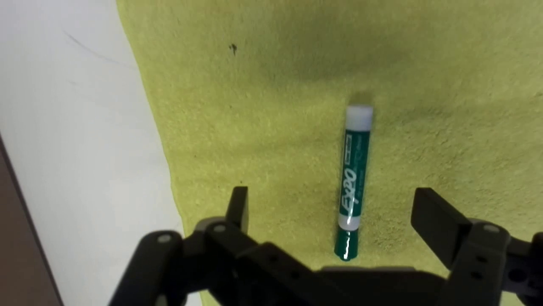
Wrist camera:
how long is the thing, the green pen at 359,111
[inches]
5.0 in
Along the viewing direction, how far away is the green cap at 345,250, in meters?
0.255 m
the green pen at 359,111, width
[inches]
0.7 in
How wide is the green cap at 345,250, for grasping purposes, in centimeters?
1.8 cm
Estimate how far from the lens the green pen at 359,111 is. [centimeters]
22.5 cm
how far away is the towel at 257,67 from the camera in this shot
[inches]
9.1 in
